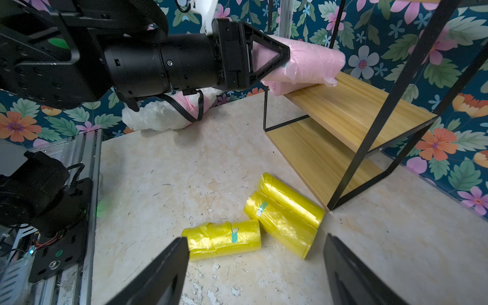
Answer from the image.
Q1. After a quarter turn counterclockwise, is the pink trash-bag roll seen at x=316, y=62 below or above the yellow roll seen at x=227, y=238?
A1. above

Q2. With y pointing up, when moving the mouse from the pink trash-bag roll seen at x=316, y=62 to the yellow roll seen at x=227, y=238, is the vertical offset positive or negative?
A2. negative

